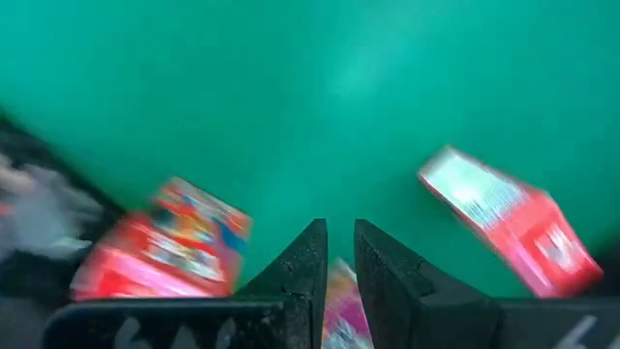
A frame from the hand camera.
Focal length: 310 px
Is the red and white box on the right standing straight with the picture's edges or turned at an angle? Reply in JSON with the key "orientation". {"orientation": "turned at an angle"}
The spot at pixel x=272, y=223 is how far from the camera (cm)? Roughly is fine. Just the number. 30
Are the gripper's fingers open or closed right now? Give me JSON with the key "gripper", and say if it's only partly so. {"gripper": "mostly closed, with a small gap between the fingers"}
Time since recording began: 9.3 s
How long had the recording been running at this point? 9.3 seconds
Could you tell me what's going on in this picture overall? A black two-fingered gripper is over a smooth green surface with a few colorful packages on it. A red and white box lies on the right, and red, pink and multicolored packaging is at the lower left and behind the fingers. The picture is blurry, and something dark and grey shows at the left edge.
